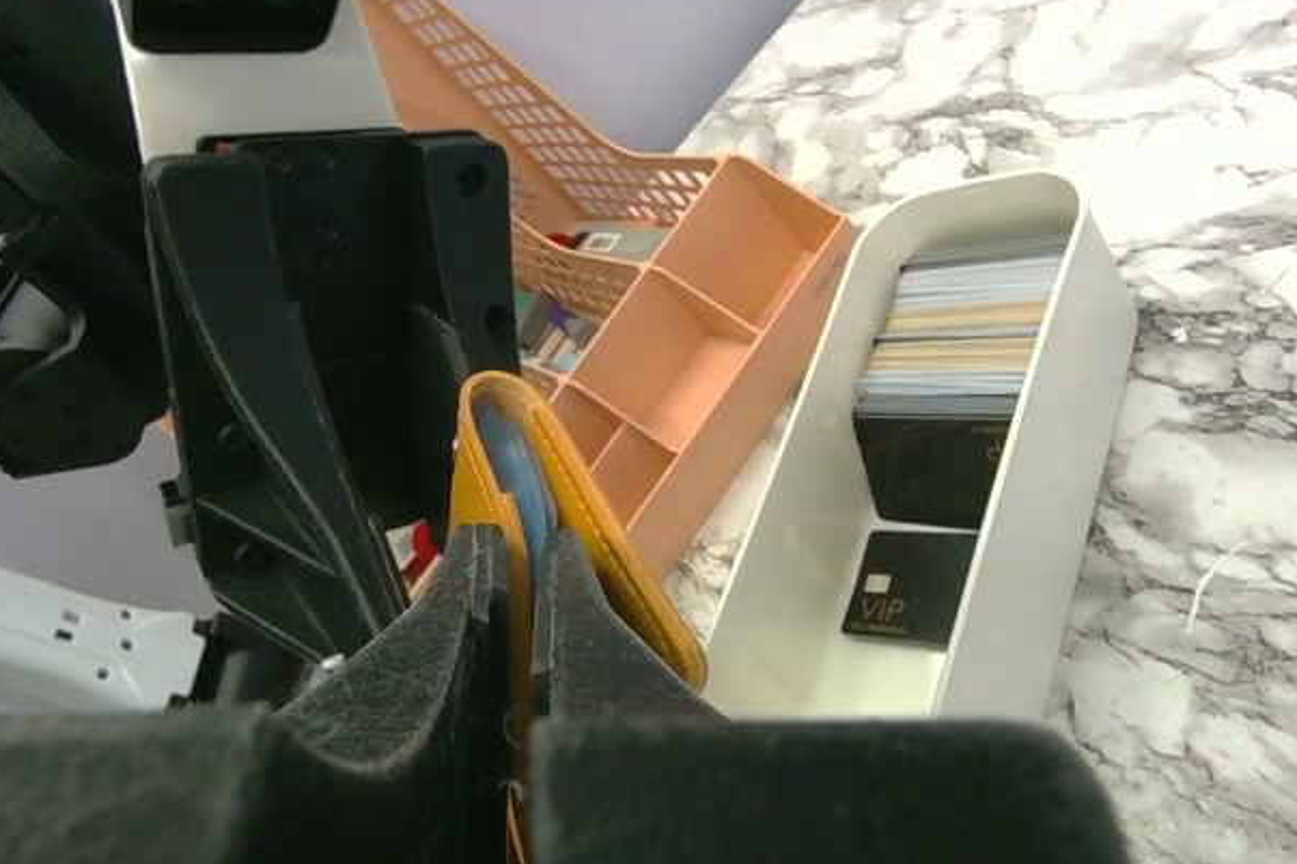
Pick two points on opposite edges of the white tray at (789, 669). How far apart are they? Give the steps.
True size ≈ 12.1 cm
Edges: (788, 418), (1096, 495)
Size in pixels = √((1096 − 788)² + (495 − 418)²) = 317 px
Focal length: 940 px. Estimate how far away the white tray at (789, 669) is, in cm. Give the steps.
Distance from the camera = focal length × true size / size in pixels = 940 × 12.1 / 317 = 35.9 cm
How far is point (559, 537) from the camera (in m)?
0.137
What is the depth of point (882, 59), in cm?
64.8
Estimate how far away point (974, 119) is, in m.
0.551
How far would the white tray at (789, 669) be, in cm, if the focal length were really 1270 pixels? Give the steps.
Distance from the camera = focal length × true size / size in pixels = 1270 × 12.1 / 317 = 48.5 cm
